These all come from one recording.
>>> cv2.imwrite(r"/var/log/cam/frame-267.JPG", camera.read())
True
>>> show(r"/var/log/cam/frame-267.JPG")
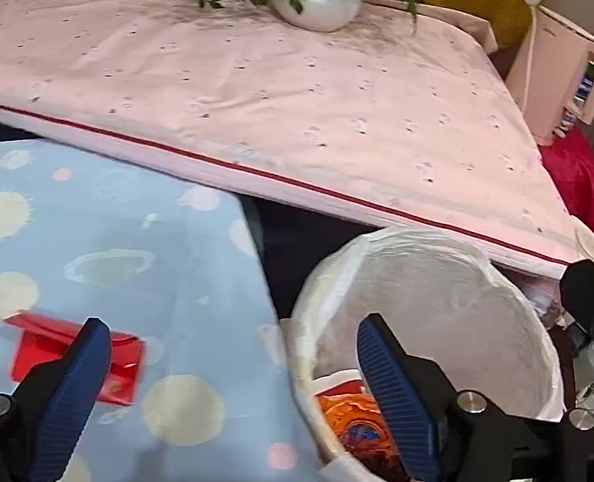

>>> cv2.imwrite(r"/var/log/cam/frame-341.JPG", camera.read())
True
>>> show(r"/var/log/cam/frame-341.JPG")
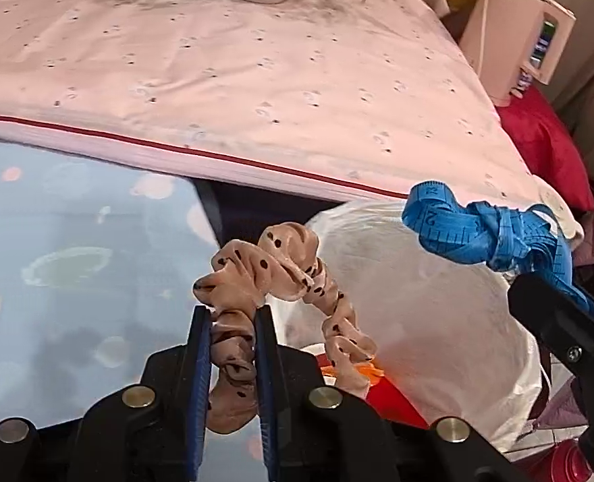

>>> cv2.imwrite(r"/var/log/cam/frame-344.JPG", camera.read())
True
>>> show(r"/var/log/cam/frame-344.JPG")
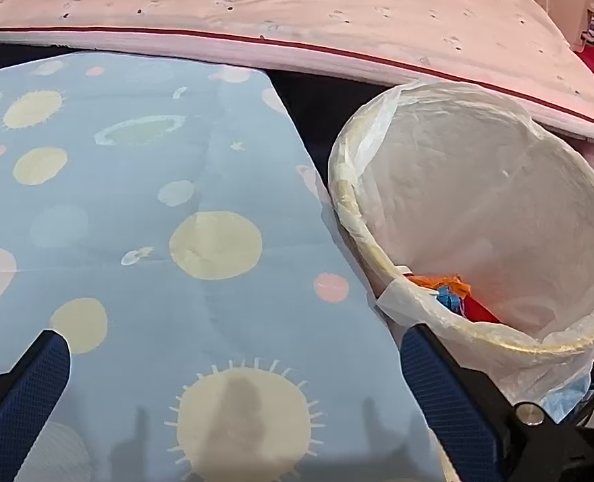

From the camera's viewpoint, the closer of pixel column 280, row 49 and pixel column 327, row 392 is pixel column 327, row 392.
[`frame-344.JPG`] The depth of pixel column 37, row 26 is 0.37 meters.
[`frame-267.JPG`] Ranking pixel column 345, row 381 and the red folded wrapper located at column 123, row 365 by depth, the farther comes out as pixel column 345, row 381.
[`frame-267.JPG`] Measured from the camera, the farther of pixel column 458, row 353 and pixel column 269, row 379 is pixel column 458, row 353.
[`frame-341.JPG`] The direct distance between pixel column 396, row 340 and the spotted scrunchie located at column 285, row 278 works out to 0.40 meters.
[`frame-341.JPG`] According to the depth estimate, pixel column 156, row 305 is 0.29 meters from the camera.
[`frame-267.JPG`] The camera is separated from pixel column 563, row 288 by 0.12 meters.
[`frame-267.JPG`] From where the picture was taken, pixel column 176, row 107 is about 0.41 meters away.
